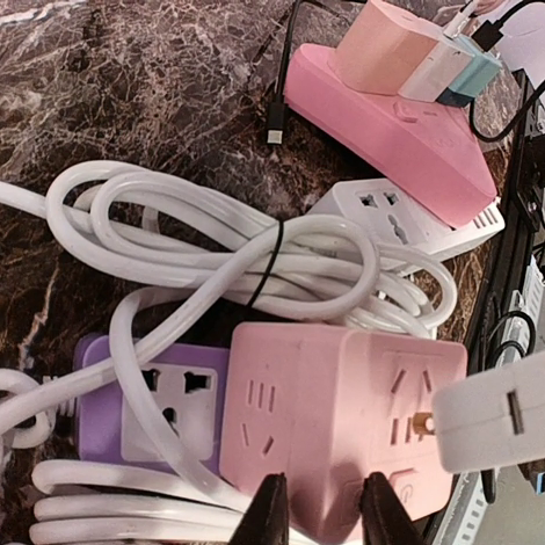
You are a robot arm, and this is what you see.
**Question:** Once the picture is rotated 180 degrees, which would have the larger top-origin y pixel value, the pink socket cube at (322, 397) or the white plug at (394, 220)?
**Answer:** The white plug.

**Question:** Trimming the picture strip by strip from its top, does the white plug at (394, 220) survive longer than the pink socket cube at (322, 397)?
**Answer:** No.

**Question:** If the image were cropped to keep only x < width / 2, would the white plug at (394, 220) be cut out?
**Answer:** Yes.

